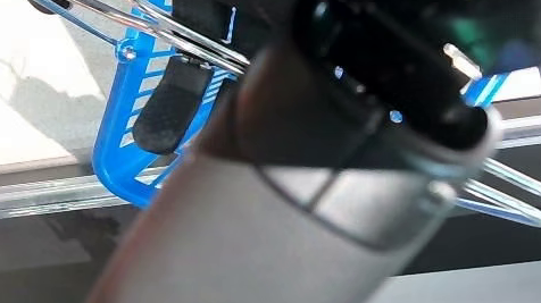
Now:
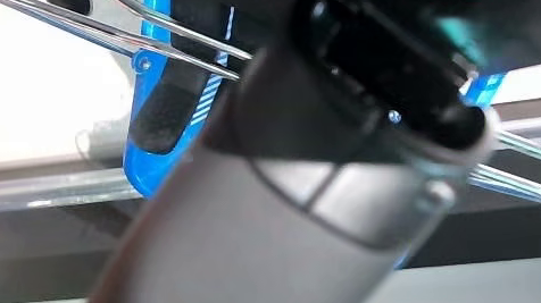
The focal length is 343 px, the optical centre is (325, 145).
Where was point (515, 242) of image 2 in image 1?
[518, 244]
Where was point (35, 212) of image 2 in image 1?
[16, 222]
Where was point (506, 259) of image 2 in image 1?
[509, 262]
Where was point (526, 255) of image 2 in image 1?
[530, 258]
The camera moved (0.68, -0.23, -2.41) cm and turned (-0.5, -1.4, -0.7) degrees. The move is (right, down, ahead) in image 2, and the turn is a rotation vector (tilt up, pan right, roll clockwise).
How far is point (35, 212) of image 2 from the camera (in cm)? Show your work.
In image 1: (16, 222)
Lens distortion: small
With the camera's turn undone = (16, 222) rotated by (0.5, 1.4, 0.7) degrees = (31, 214)
Disparity in x = 31 - 35 = -4 px, too small to triangulate
Estimated depth: about 57.0 cm
